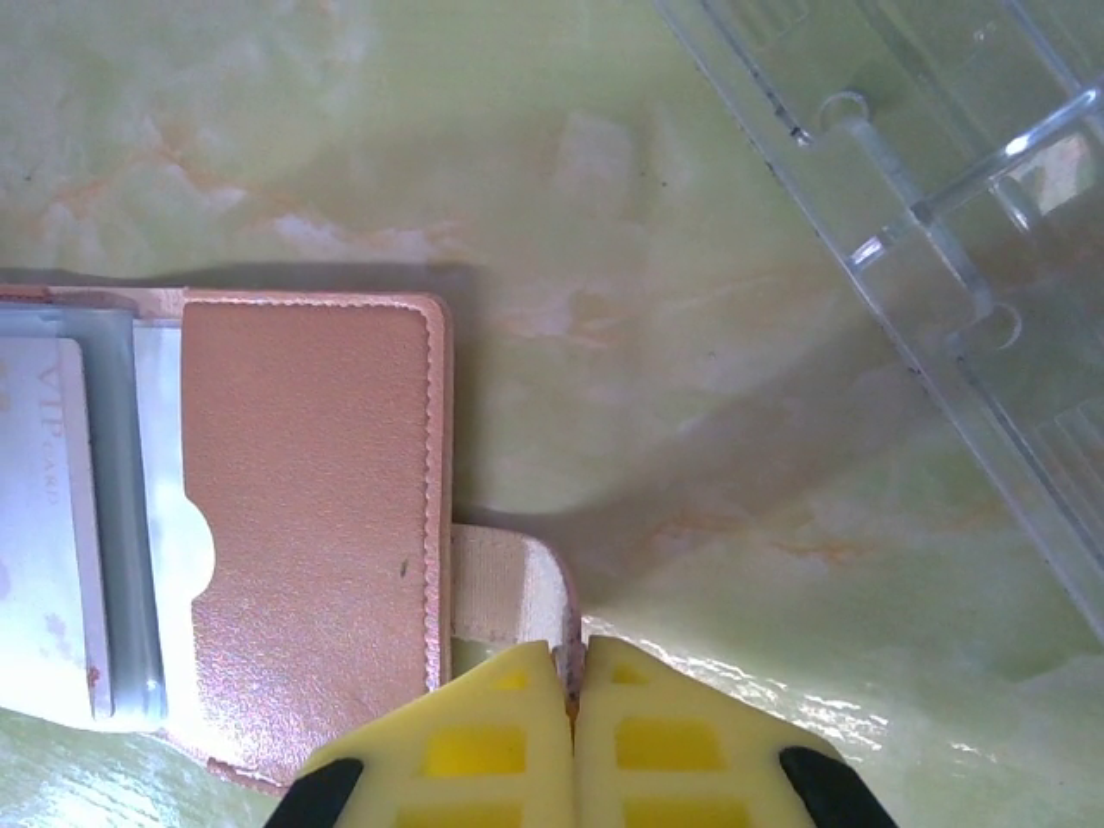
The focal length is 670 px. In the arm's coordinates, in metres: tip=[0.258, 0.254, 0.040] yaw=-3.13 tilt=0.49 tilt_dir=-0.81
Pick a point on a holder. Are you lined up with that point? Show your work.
Holder: at (311, 518)
Where the gripper would land: (621, 607)
Gap right in the image ≈ -0.055 m
Gap up in the image ≈ 0.017 m
Image right, in the arm's axes = (cos(yaw), sin(yaw)) = (cos(-3.13), sin(-3.13)) = (-1.000, -0.012)
Image up, in the arm's axes = (-sin(yaw), cos(yaw)) = (0.012, -1.000)
Move = gap right * image right + gap up * image up = -0.055 * (-1.000, -0.012) + 0.017 * (0.012, -1.000) = (0.055, -0.016) m
New position = tip + move = (0.258, 0.254) + (0.055, -0.016) = (0.313, 0.238) m
Length of the move = sqrt(0.055^2 + (-0.016)^2) = 0.057 m
Lined up (within 0.02 m)? 0.057 >= 0.02, so no
